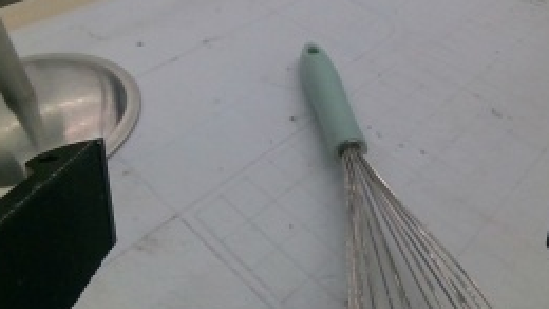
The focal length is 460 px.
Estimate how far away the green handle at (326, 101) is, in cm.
29.8
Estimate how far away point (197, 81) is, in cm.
34.6
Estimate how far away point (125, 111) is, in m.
0.314
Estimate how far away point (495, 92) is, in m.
0.345
